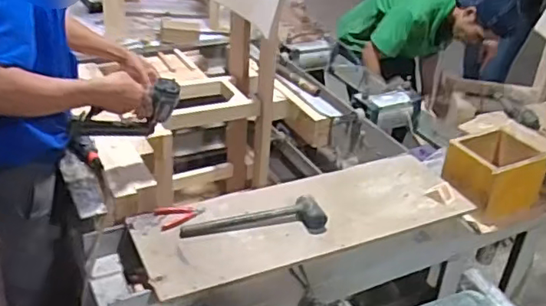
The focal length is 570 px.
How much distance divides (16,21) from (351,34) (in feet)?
4.888

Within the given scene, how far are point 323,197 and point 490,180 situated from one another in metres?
0.414

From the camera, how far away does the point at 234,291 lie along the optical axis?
3.880 feet

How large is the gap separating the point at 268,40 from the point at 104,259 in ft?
2.540

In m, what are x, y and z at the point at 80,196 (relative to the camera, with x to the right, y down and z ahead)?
(-0.430, 0.097, 1.276)

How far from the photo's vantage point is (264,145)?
184.8 centimetres

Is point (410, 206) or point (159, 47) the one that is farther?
point (159, 47)

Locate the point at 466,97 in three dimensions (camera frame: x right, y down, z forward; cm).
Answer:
(77.5, -22.3, 229.0)

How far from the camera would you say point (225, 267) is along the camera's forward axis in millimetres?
1202

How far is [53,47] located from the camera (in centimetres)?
124.1

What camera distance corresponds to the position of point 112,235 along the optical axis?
130.2cm

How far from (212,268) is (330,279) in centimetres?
27.8

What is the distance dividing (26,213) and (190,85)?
2.372 ft

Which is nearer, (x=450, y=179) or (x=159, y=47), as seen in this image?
(x=450, y=179)

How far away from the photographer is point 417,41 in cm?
207.3

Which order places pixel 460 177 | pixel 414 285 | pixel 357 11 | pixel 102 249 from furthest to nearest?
pixel 357 11
pixel 414 285
pixel 460 177
pixel 102 249

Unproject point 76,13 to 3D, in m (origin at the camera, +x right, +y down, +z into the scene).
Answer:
(-0.797, -0.567, 2.320)

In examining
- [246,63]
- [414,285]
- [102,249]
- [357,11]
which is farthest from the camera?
[357,11]

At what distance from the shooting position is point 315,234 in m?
1.288

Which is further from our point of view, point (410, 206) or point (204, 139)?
point (204, 139)

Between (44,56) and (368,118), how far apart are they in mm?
960

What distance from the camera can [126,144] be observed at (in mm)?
1470

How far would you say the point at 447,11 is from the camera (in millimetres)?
2037
